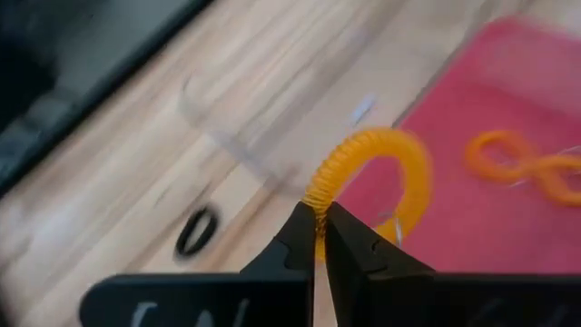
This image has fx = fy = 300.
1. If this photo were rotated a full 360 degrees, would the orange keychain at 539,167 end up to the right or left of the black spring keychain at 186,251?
Right.
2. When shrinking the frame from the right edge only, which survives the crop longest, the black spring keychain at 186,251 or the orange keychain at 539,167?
The black spring keychain.
